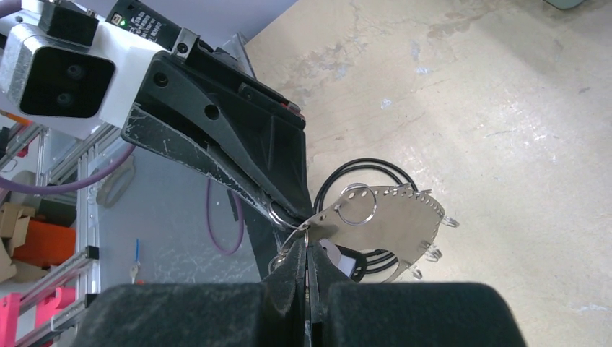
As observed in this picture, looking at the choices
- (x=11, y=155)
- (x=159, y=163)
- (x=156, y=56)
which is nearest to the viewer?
(x=156, y=56)

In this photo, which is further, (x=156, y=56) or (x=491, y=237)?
(x=491, y=237)

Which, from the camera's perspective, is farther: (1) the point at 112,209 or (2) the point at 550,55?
(1) the point at 112,209

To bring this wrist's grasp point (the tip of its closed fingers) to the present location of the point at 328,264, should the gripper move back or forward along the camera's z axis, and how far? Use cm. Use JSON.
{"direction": "back", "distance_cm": 5.0}

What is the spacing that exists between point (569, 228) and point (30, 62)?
45.7cm

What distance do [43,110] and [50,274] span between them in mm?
777

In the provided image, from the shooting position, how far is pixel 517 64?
0.399 meters

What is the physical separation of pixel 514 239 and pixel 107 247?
0.772 metres

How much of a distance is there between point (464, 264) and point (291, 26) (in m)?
0.534

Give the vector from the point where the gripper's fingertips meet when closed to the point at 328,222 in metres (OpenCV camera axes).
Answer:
(0.011, -0.003, 0.016)

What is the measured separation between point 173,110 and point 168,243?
0.489 meters

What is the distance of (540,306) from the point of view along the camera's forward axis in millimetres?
317

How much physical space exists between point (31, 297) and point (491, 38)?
108.1 centimetres

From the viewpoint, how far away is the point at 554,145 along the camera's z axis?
353 millimetres

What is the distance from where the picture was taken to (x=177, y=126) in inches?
7.20

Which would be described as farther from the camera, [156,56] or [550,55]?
[550,55]

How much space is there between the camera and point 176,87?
171mm

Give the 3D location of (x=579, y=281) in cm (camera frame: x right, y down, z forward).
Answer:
(26.7, 10.3, 30.9)

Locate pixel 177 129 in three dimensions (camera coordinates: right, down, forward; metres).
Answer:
(-0.078, -0.028, 0.181)

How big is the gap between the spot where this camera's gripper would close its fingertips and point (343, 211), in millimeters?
27

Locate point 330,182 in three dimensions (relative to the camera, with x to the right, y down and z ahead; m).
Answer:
(0.028, 0.007, 0.478)

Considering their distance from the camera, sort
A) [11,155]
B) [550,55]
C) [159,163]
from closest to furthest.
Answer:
[550,55], [159,163], [11,155]

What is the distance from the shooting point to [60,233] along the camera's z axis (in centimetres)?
213.1

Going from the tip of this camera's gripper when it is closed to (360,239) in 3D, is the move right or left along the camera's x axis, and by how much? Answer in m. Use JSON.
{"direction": "right", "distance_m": 0.030}

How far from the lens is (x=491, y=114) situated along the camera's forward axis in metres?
0.397

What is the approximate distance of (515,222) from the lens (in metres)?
0.350

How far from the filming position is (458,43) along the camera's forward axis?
0.447 meters
